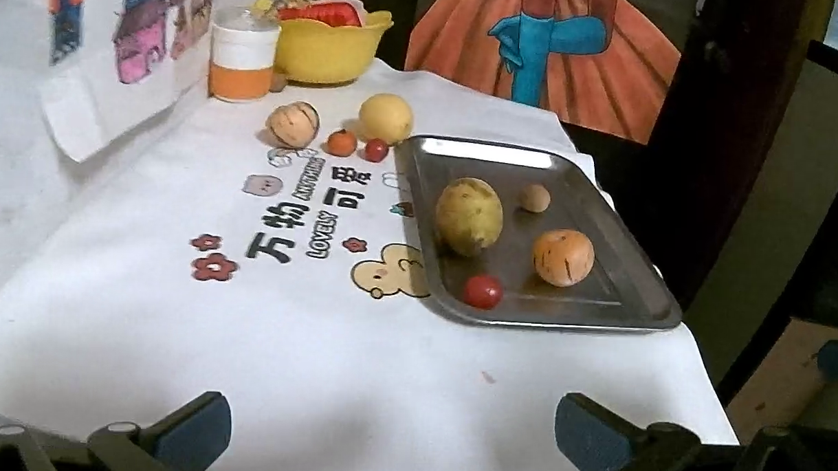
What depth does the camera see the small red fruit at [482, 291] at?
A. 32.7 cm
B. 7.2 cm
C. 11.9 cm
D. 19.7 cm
A
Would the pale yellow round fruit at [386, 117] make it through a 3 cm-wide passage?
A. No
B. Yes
A
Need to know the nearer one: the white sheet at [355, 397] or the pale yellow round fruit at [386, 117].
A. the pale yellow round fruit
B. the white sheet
B
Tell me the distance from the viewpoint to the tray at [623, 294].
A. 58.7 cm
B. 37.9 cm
B
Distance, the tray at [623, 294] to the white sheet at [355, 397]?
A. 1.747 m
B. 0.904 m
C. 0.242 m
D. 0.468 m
C
